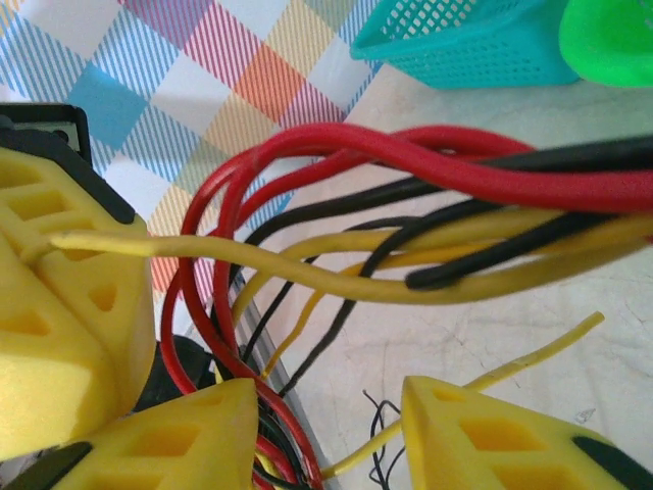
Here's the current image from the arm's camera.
(1) If the image were rotated 180 degrees, which side would the green basket at (606,35) be on, right or left?
Solution: left
(2) If the robot turns its camera a little to the right, does the teal basket at (450,43) move toward the middle of the view?
Solution: yes
(3) In a 1x2 grid whose cells are indexed by decreasing x, which cell contains the green basket at (606,35), column 0 or column 1?
Solution: column 0
(4) To hide the part of the teal basket at (450,43), which half of the photo should you cover, the left or right?
Solution: right
